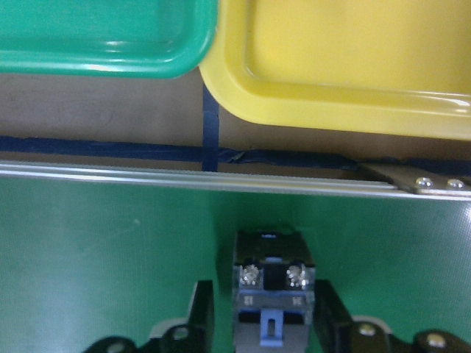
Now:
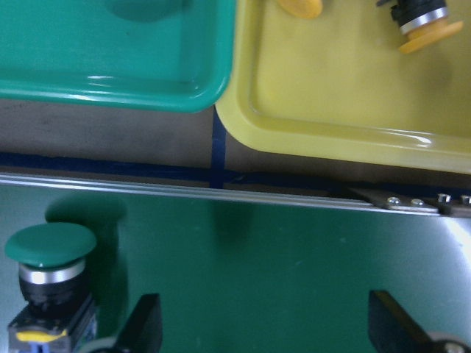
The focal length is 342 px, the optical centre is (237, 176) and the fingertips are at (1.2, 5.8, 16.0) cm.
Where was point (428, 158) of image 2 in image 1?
[468, 126]
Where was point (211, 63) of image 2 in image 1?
[192, 15]
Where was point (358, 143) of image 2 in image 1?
[378, 109]
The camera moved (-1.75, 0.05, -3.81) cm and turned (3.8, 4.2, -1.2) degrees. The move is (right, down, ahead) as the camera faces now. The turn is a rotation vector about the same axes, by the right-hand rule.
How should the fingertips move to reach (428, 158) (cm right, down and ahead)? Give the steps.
In image 1: (468, 126)
Lens distortion: small
Without the rotation = (468, 126) rotated by (-3.8, -4.2, 1.2) degrees = (432, 155)
Shift in x = 432 - 428 = 4 px, too small to triangulate
Estimated depth ≈ 23.0 cm
Right of the camera = (x - centre x) × depth / focal length = (428 - 237) × 23.0 / 342 = 12.8 cm
Down from the camera = (y - centre y) × depth / focal length = (158 - 176) × 23.0 / 342 = -1.2 cm
From the fingertips = (right, down, depth) - fingertips = (12.8, -1.2, 23.0) - (1.2, 5.8, 16.0) = (11.6, -7.0, 7.0) cm
Would closing now pinch that exact spot? no
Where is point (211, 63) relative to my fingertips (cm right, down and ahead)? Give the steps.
In image 1: (192, 15)
Lens distortion: small
Without the rotation = (192, 15) rotated by (-3.8, -4.2, 1.2) degrees = (171, 39)
Shift in x = 171 - 211 = -40 px
Pixels from centre = 171 - 237 = -66 px
Depth = (focal length × move right - pixels from centre × move ahead) / shift = (342 × (-1.75) - (-66) × (-3.81)) / (-40) = (-598.5 - 251.46) / (-40) = -849.96 / (-40) = 21.2 cm
Right of the camera = (x - centre x) × depth / focal length = (211 - 237) × 21.2 / 342 = -1.6 cm
Down from the camera = (y - centre y) × depth / focal length = (63 - 176) × 21.2 / 342 = -7.0 cm
From the fingertips = (right, down, depth) - fingertips = (-1.6, -7.0, 21.2) - (1.2, 5.8, 16.0) = (-2.8, -12.8, 5.2) cm
Would closing now pinch that exact spot? no
